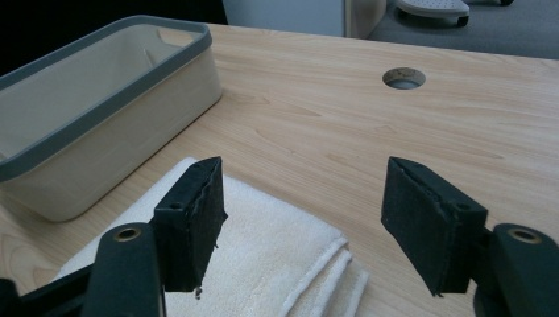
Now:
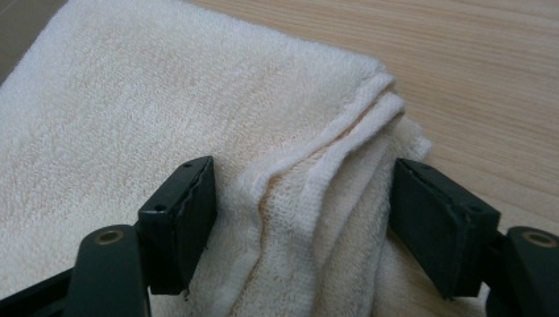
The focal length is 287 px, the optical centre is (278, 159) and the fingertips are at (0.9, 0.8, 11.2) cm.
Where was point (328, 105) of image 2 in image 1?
[319, 246]
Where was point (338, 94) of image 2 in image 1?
[323, 243]
